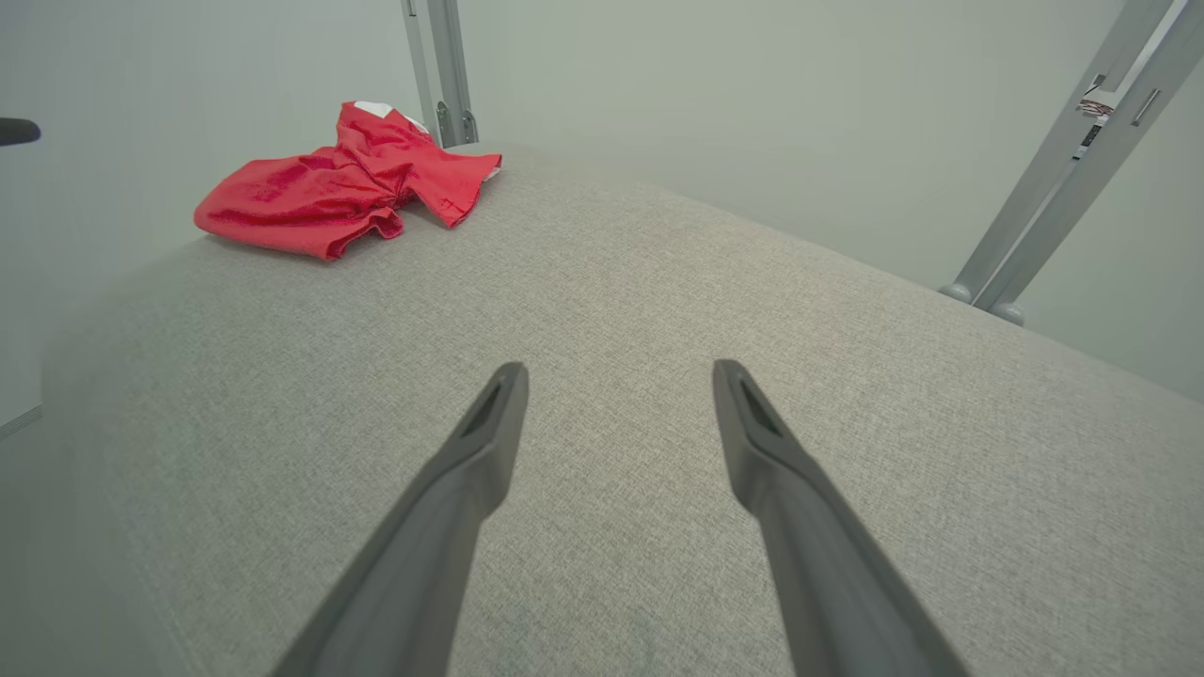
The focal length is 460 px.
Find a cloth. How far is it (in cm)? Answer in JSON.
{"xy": [298, 203], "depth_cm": 37.4}
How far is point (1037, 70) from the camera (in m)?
0.457
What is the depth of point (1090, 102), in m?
0.443
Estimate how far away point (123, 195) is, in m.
0.576
